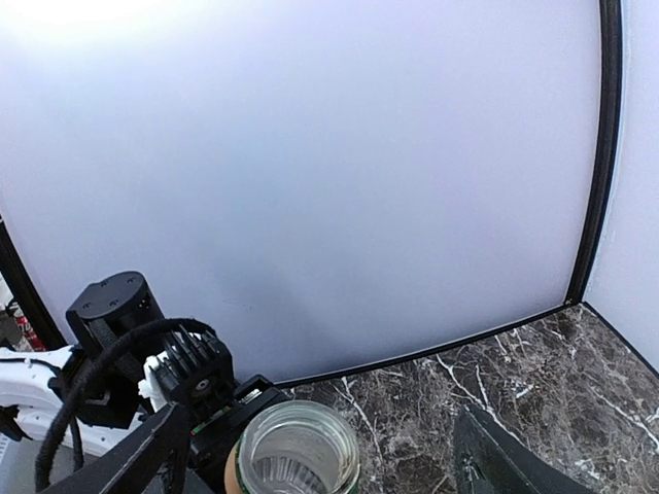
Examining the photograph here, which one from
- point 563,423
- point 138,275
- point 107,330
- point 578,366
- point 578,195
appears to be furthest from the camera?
point 578,195

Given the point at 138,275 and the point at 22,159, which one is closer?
the point at 138,275

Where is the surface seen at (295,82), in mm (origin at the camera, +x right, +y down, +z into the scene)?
(-29, -194, 383)

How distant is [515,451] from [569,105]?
59.6cm

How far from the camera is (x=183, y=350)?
141 mm

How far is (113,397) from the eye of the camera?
0.761ft

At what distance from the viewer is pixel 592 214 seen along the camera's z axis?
534mm

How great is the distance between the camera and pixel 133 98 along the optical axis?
35.6 centimetres

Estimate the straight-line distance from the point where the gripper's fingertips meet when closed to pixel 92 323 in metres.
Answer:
0.173

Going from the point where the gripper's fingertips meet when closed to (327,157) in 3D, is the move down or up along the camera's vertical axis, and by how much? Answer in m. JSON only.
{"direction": "up", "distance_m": 0.164}

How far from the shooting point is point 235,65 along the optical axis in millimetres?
362

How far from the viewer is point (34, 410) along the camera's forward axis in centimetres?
28.7

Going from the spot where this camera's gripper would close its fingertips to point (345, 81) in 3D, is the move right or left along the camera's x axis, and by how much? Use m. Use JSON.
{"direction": "right", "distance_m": 0.030}

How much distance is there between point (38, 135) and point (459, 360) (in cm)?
71.1

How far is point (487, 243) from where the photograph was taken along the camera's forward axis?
1.750 ft

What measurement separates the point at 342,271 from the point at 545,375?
0.373 meters

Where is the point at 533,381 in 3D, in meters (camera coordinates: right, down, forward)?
(0.337, 0.210, 0.459)

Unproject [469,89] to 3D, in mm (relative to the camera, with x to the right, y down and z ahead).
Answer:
(201, -214, 414)

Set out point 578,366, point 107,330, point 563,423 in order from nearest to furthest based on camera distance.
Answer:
1. point 107,330
2. point 563,423
3. point 578,366

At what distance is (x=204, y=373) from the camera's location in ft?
0.462

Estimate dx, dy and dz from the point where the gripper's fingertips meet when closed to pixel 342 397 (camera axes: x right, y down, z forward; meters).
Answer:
(0.034, 0.176, 0.411)

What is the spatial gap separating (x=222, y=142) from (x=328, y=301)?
277mm

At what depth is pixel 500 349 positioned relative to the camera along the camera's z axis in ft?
1.744

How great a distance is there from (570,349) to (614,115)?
416mm

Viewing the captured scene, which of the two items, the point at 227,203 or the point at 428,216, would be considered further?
the point at 428,216

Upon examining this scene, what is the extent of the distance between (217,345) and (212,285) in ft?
1.167

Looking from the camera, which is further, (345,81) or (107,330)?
(345,81)
